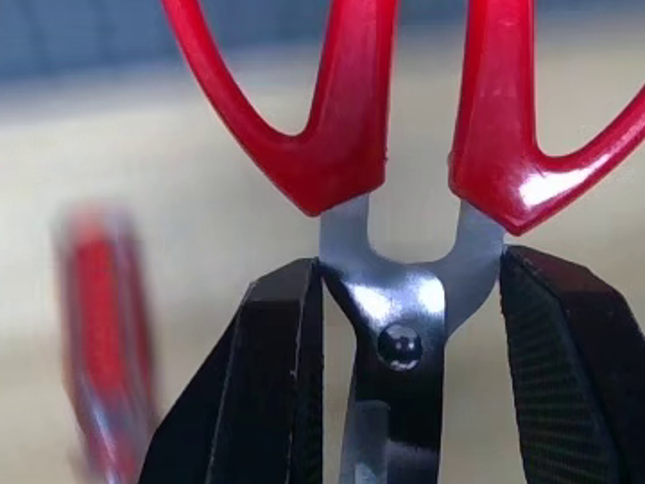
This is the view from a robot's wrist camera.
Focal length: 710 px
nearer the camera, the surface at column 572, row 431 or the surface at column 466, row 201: The surface at column 572, row 431
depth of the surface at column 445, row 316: 95 millimeters
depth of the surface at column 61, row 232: 268 millimeters
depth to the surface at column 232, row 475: 63 millimeters
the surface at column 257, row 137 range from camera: 92 millimeters
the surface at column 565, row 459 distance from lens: 71 millimeters
